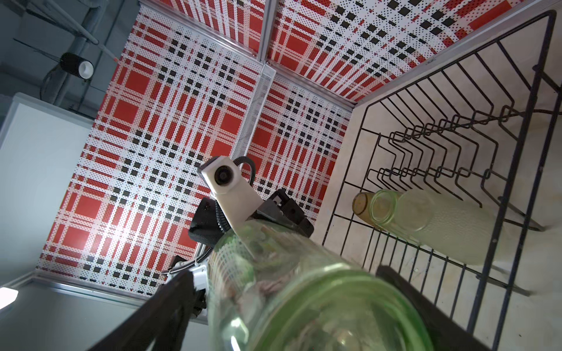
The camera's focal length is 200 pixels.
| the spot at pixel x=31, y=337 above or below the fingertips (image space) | below |
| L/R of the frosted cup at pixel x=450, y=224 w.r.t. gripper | right |
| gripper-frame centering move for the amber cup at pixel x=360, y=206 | 17.0 cm right; 17.2 cm down |
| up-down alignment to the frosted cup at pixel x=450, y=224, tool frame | 7.4 cm down |
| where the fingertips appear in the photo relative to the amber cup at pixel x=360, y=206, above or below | below |
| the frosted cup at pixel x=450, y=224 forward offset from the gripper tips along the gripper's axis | 12.2 cm |
